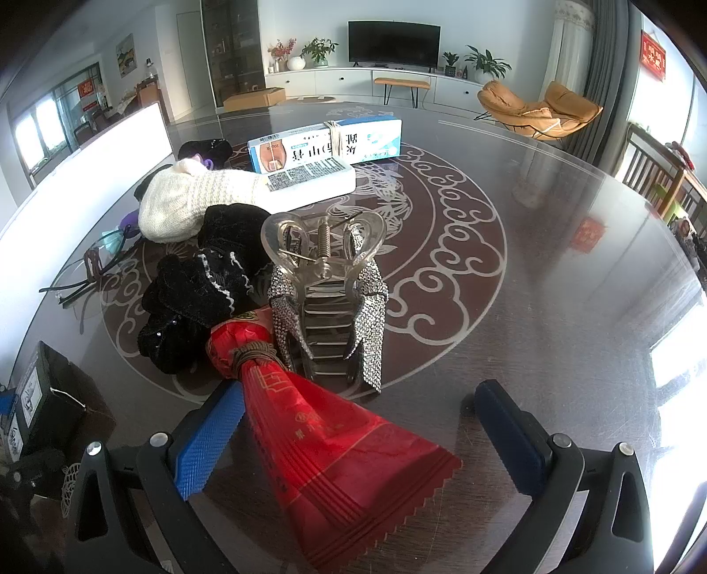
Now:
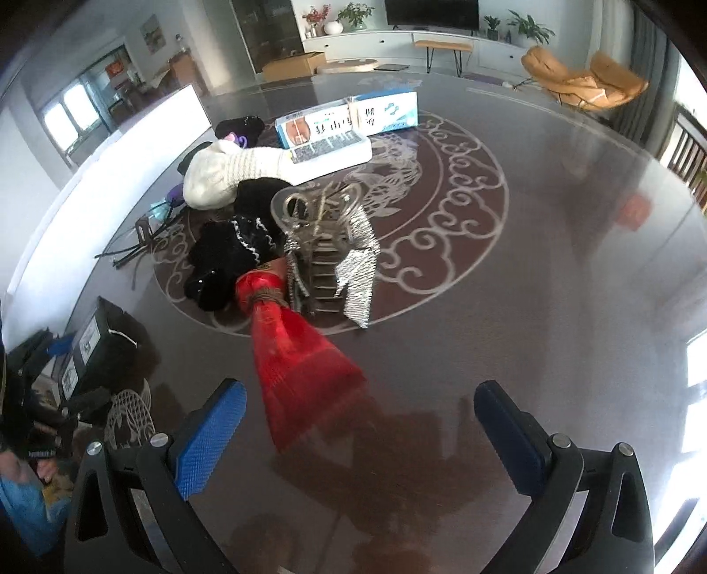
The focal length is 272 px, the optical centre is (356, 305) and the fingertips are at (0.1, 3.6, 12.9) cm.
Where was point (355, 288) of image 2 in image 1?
[369, 343]
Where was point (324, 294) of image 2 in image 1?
[325, 352]
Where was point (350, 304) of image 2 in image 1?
[366, 364]
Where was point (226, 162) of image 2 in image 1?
[191, 185]
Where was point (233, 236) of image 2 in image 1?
[201, 275]
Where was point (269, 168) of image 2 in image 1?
[242, 194]
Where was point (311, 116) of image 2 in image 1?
[288, 139]
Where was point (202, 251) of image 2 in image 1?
[162, 293]
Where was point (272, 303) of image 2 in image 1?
[272, 363]
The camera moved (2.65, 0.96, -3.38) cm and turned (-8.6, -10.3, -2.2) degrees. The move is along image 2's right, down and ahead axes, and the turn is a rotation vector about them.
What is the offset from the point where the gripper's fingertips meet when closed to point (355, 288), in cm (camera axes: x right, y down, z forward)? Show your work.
In image 1: (369, 343)
Lens distortion: small
With the camera's turn undone = (369, 343) rotated by (8.6, 10.3, 2.2) degrees = (418, 304)
Parallax in x = 418 - 355 = 63 px
Pixels from centre = 418 - 356 = 62 px
Depth = (focal length × move right - pixels from centre × move ahead) / parallax = (272 × 2.65 - 62 × (-3.38)) / 63 = (720.8 - (-209.56)) / 63 = 930.36 / 63 = 14.8 cm
Right of the camera = (x - centre x) × depth / focal length = (355 - 356) × 14.8 / 272 = -0.1 cm
Down from the camera = (y - centre y) × depth / focal length = (288 - 305) × 14.8 / 272 = -0.9 cm
Offset = (right, down, depth) - fingertips = (-0.1, -0.9, 14.8) - (0.1, 3.6, 12.9) = (-0.2, -4.5, 1.9) cm
Would the fingertips close on that exact spot? no
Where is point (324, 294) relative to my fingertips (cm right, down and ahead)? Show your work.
In image 1: (325, 352)
Lens distortion: small
With the camera's turn undone = (325, 352) rotated by (8.6, 10.3, 2.2) degrees = (373, 310)
Parallax in x = 373 - 324 = 49 px
Pixels from centre = 373 - 356 = 17 px
Depth = (focal length × move right - pixels from centre × move ahead) / parallax = (272 × 2.65 - 17 × (-3.38)) / 49 = (720.8 - (-57.46)) / 49 = 778.26 / 49 = 15.9 cm
Right of the camera = (x - centre x) × depth / focal length = (324 - 356) × 15.9 / 272 = -1.9 cm
Down from the camera = (y - centre y) × depth / focal length = (294 - 305) × 15.9 / 272 = -0.6 cm
Offset = (right, down, depth) - fingertips = (-1.9, -0.6, 15.9) - (0.1, 3.6, 12.9) = (-2.0, -4.2, 3.0) cm
Would the fingertips close on that exact spot? no
